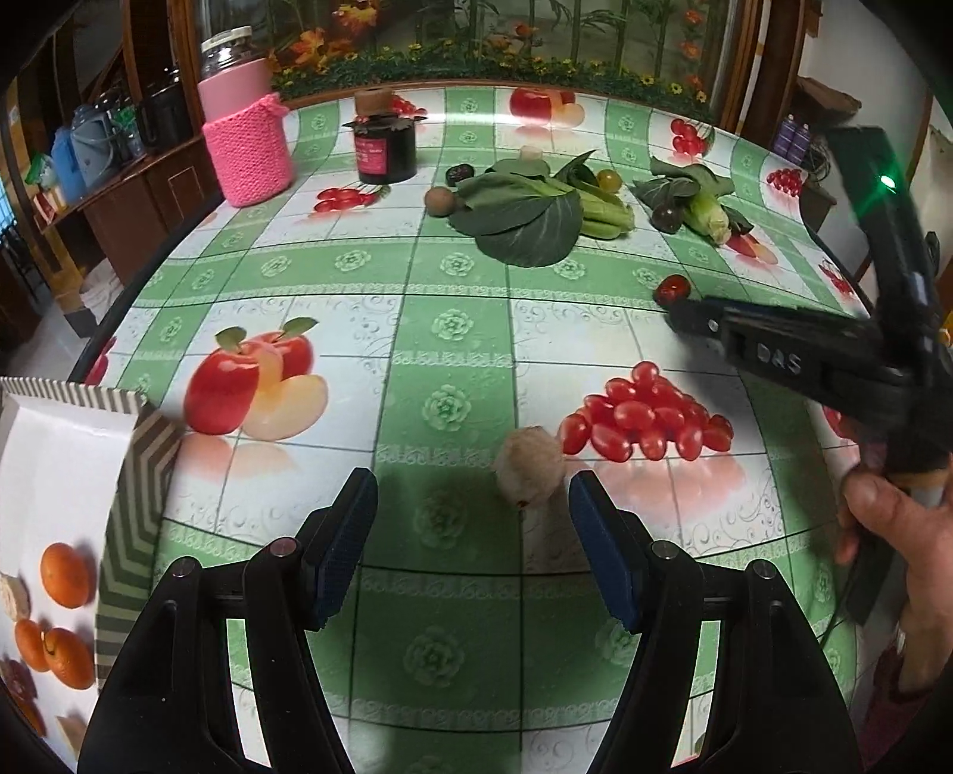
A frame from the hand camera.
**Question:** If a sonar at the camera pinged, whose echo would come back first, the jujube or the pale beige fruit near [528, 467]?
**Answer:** The pale beige fruit.

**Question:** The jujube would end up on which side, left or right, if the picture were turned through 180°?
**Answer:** Left.

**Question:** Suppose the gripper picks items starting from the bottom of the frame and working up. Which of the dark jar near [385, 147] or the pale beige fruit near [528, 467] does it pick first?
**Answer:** The pale beige fruit.

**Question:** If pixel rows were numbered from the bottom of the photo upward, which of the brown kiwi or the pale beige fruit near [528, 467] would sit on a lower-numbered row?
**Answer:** The pale beige fruit.

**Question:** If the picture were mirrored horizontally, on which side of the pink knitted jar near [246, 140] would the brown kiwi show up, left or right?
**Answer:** Left.

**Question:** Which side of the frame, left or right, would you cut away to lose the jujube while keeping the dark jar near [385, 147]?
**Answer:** Right.

